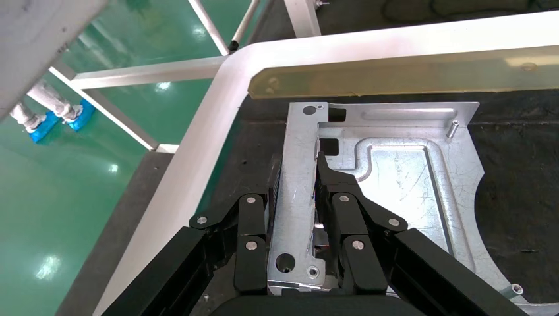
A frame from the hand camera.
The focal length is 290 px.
How much distance separates the camera from the tan strip seen at (x=395, y=72)? Answer: 9.1 inches
Can you tell how far the point at (x=122, y=209) is from the camera? Answer: 34.2 inches
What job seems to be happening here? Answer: Gripping a sheet metal part
Find the difference in distance from the camera, the point at (x=21, y=266) versus the point at (x=459, y=60). Answer: 42.7 inches
Are the camera and the plate seen at (x=408, y=178) less than 10 inches apart? Answer: Yep
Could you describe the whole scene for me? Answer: A black gripper is closed around the raised edge of a silvery sheet metal part with holes and a stamped panel. The part rests on a dark surface inside a white frame with a tan strip along one side. Beyond the frame there is a glossy green floor, with white metal bars and something with blue ends standing on it.
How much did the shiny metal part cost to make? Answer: The photo can't show what the metal part cost to make.
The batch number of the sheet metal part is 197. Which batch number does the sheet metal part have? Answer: The sheet metal part has batch number 197.
